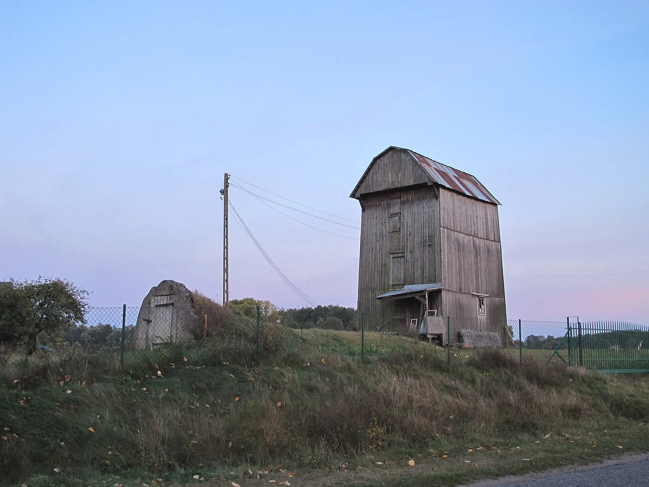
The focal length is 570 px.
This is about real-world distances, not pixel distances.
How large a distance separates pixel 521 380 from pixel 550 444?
4477 mm

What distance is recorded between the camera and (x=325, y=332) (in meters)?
21.6

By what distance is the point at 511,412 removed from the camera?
46.1 ft

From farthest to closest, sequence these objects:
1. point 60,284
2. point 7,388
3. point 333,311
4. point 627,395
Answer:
1. point 333,311
2. point 60,284
3. point 627,395
4. point 7,388

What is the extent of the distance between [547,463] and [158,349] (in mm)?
9550

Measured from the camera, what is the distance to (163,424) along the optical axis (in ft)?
33.7

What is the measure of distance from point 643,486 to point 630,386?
11910 mm

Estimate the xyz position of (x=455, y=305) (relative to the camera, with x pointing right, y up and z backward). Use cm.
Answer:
(722, -341, -3156)

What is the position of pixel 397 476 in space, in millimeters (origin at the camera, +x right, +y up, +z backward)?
(1181, -3763, -9258)

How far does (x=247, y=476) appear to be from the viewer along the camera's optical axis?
30.3 ft

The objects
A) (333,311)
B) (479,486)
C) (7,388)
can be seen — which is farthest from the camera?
(333,311)

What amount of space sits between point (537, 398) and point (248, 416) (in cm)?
795

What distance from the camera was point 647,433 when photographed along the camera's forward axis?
13102mm

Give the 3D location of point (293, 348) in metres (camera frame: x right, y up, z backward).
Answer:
(-0.86, -2.96, -16.16)

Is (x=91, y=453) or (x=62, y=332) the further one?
(x=62, y=332)

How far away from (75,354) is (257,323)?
469 centimetres

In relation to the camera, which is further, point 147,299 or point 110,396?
point 147,299

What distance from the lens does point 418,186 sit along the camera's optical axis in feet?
107

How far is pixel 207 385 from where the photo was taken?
12.8 m

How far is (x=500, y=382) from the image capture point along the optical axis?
1623 cm

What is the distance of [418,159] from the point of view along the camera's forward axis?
3300 centimetres

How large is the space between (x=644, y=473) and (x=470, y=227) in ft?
83.1
